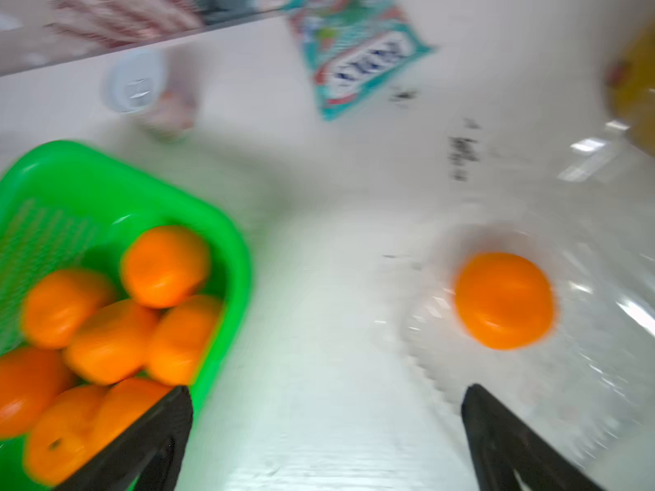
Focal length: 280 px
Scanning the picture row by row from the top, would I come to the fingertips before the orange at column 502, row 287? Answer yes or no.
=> no
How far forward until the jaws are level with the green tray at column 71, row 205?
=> roughly 21.3 cm
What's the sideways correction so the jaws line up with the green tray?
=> left 27.5 cm
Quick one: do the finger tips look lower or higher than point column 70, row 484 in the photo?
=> higher
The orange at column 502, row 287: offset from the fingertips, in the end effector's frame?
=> right 13.6 cm, down 3.8 cm, forward 11.7 cm
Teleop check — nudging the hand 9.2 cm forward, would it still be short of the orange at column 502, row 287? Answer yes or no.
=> yes
